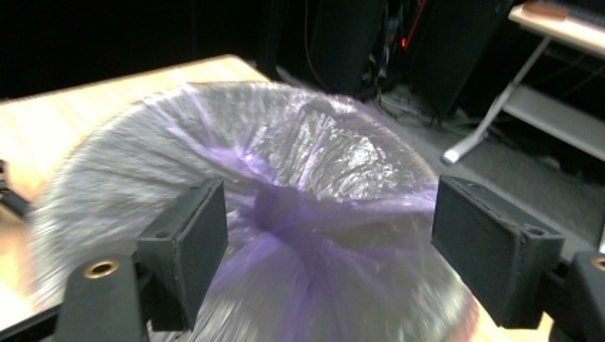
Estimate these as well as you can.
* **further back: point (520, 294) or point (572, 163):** point (572, 163)
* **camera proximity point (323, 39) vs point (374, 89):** point (323, 39)
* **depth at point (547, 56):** 1.5 metres
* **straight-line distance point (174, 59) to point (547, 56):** 1.8 metres
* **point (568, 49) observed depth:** 1.4 metres
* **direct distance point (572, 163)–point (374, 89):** 1.2 metres
